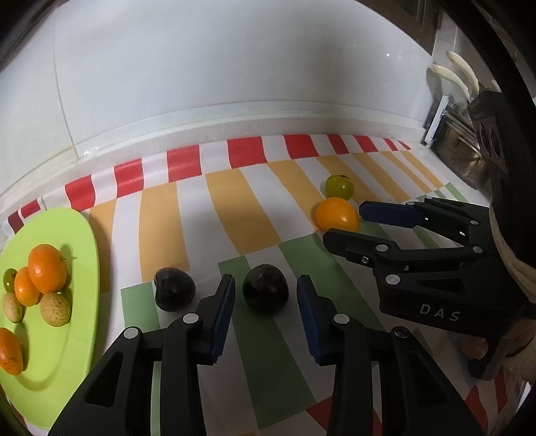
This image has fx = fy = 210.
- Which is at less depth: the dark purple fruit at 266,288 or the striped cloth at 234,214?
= dark purple fruit
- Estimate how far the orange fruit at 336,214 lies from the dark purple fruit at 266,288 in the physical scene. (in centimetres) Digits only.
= 8.1
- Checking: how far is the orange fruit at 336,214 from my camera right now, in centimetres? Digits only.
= 15.2
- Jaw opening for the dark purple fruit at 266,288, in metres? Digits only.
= 0.027
